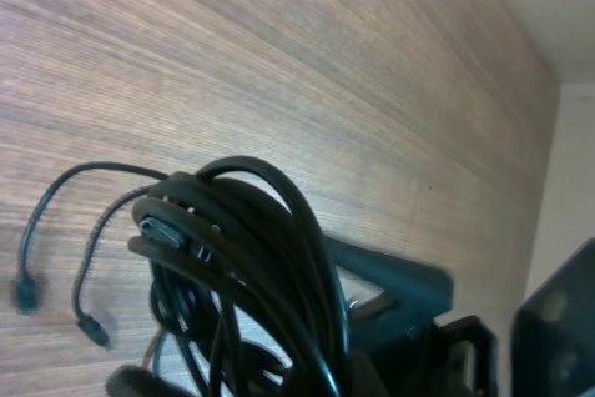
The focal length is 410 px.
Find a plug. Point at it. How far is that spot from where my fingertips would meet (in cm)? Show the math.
Where the fingertips would meet: at (332, 369), depth ≈ 9.5 cm
Plug: at (90, 325), depth ≈ 23.7 cm
Forward = object depth − fingertip depth = 23.7 − 9.5 = 14.2 cm
Right of the fingertips ≈ -14.4 cm
Down from the fingertips ≈ 2.5 cm
Distance = √(forward² + right² + down²) = √(14.2² + (-14.4)² + 2.5²) = 20.4 cm
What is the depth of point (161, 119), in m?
0.252
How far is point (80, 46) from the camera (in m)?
0.215
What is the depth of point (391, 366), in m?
0.132
